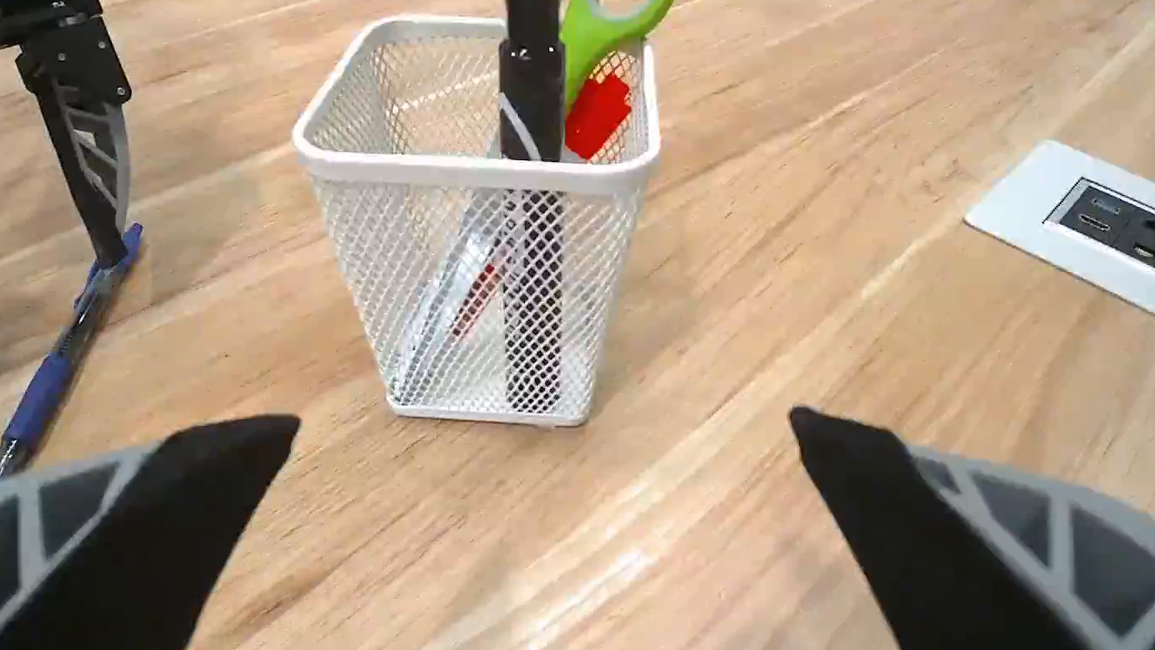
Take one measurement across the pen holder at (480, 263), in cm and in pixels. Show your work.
Physical size: about 13.6 cm
Edge pixels: (455, 418), (484, 19)
Size in pixels = sqrt((484 - 455)^2 + (418 - 19)^2) = 400 px
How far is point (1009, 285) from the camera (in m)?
0.33
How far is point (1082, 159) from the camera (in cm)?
42.1
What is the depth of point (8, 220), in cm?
36.9
